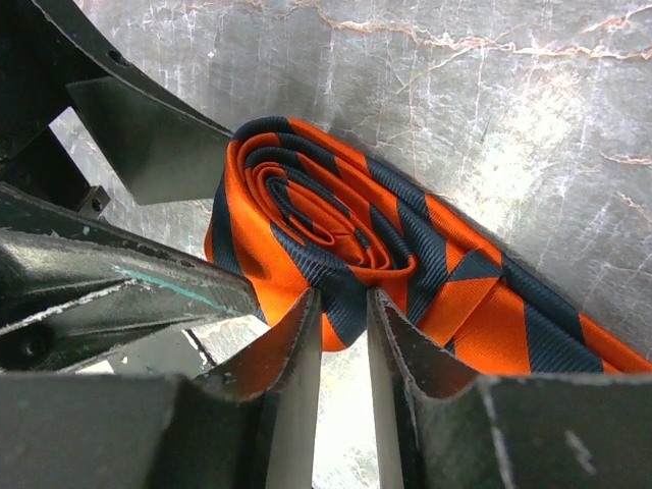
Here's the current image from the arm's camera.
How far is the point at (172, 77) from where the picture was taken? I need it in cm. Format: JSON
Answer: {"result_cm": 24.8}
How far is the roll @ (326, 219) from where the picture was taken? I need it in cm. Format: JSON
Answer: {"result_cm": 14.8}
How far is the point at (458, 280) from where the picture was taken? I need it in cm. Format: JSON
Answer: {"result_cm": 13.5}
